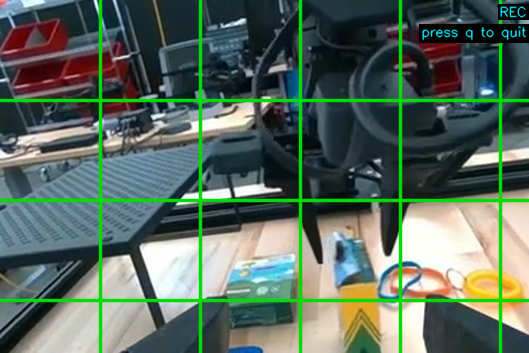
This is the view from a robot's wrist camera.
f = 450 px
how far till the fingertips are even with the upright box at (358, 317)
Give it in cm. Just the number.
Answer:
18.7
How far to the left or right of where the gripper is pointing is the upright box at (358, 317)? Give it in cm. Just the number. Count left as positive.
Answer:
-3.8
